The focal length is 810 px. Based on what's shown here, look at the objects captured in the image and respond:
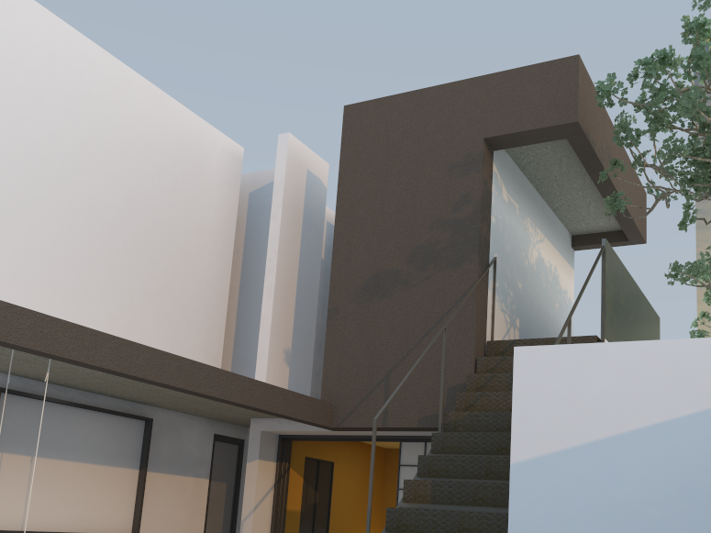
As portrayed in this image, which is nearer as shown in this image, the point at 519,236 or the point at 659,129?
the point at 659,129

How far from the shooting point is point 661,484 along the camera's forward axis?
472 centimetres

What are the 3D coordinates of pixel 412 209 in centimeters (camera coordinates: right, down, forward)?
(61, -60, 879)

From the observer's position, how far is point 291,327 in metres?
10.0

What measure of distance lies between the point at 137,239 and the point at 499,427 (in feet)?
15.0

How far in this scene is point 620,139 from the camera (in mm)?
7736

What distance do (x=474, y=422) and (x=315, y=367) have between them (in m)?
5.26

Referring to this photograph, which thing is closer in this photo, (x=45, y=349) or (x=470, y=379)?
(x=45, y=349)

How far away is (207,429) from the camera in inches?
382

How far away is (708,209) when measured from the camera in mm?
19444

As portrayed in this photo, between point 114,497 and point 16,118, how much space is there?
3.85 metres

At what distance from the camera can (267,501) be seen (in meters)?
9.23

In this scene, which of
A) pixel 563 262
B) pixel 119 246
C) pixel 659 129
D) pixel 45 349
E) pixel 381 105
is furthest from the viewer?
pixel 563 262

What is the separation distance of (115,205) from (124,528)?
3434 millimetres

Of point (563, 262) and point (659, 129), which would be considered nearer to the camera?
point (659, 129)

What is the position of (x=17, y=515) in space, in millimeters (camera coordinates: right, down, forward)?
(-3100, 2273, 7282)

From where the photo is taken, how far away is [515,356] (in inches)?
214

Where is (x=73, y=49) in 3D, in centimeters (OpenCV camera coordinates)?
(-286, -218, 861)

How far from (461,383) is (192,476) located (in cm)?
358

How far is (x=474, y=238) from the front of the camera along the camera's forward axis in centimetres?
831

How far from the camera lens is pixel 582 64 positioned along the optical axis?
27.7 ft

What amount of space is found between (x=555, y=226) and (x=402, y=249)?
3.03 meters

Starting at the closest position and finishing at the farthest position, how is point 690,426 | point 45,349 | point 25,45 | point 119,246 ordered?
point 690,426
point 45,349
point 25,45
point 119,246
